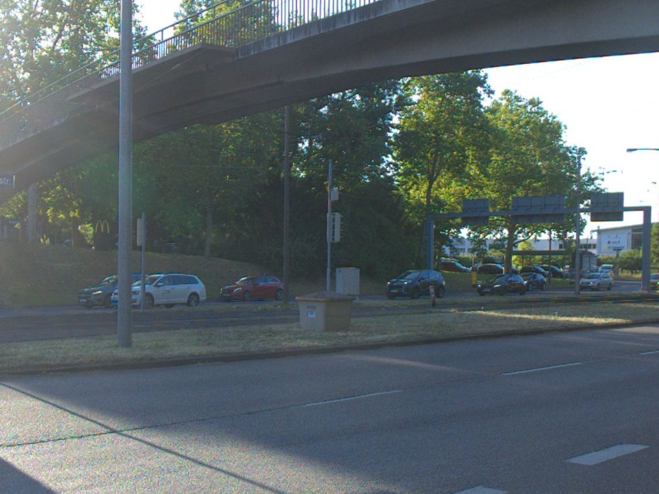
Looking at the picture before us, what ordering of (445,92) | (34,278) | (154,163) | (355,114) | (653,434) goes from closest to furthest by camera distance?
1. (653,434)
2. (34,278)
3. (154,163)
4. (355,114)
5. (445,92)

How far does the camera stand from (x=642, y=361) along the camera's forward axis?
58.5 feet

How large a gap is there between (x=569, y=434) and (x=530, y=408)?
1.75 meters

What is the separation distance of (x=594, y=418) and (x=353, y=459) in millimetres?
3996

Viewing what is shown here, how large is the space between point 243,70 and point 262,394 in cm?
1399

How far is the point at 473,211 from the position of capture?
77.0 meters

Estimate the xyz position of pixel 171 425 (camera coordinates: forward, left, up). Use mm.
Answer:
(9675, 1626, -1753)

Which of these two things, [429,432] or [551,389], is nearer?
[429,432]

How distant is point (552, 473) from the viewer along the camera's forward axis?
7620 mm

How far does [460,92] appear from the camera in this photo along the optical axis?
7832 centimetres

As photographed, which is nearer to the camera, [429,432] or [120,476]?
[120,476]

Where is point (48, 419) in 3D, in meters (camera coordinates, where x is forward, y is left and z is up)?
(9.51, 2.86, -1.68)

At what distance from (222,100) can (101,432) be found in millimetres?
18332

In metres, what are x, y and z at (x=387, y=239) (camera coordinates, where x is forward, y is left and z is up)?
(78.32, -4.72, 0.61)

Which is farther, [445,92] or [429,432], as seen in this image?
[445,92]

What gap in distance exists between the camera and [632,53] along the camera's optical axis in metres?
16.7

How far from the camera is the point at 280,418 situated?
10.1 meters

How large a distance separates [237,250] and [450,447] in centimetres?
6033

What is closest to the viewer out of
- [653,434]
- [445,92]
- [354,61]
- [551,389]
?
[653,434]

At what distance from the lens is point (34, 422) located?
933 cm

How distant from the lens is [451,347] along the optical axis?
19.6m

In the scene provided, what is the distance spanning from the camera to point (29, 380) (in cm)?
1258

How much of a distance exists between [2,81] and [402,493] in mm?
57399
